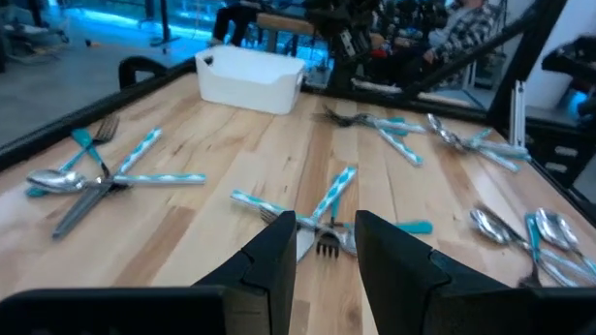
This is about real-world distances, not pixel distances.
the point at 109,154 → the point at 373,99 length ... 55.0 cm
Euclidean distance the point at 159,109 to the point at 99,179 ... 22.3 cm
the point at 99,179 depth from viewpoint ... 35.5 cm
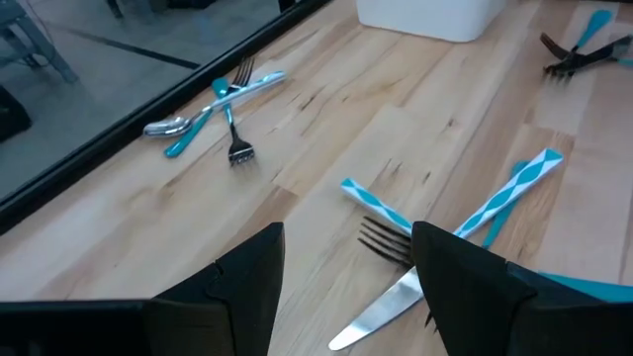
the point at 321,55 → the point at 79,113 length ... 238.1 cm
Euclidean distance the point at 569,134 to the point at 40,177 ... 51.3 cm
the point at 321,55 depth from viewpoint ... 44.1 cm
